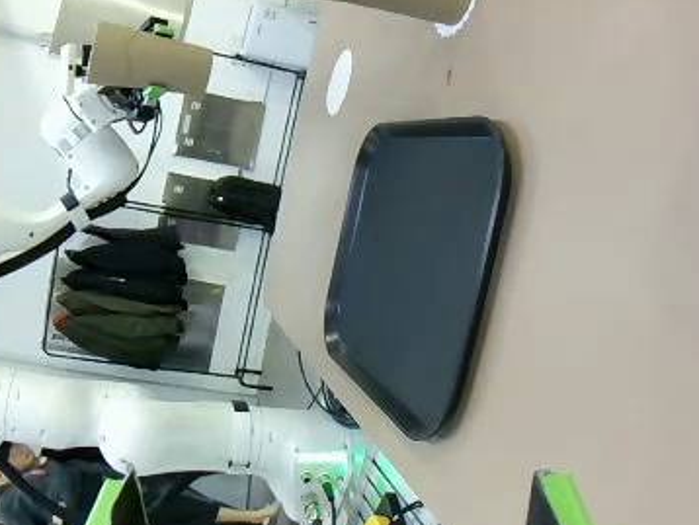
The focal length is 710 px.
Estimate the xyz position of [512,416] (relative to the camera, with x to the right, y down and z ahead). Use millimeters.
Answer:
(110, 102, 456)

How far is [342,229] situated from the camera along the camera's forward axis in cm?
82.3

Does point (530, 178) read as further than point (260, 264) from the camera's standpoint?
No

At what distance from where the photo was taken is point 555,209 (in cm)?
45.4

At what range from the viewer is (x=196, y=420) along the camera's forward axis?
997 mm

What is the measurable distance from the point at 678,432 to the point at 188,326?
4423 mm

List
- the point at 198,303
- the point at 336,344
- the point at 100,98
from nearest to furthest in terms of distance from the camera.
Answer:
the point at 336,344 → the point at 100,98 → the point at 198,303

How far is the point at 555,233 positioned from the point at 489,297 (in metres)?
0.084

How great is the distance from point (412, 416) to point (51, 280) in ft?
13.486

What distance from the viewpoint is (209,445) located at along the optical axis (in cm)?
100.0

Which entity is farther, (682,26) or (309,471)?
(309,471)

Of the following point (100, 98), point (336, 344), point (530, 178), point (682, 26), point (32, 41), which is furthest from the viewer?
point (32, 41)

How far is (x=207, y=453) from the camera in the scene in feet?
3.279

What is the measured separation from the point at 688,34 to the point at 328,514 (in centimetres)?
86.8

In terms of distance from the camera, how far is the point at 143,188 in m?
4.284

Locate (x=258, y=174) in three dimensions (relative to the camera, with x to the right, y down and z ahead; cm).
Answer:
(-58.0, -56.7, 449.3)

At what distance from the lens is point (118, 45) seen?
2.827ft

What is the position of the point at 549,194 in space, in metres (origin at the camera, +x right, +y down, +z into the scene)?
(0.135, -0.047, 0.463)

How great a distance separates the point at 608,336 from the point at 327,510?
742 mm

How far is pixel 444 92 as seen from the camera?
0.651 metres

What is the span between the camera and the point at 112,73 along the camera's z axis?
0.871 m

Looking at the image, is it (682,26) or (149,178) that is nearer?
(682,26)

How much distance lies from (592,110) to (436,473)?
0.299m
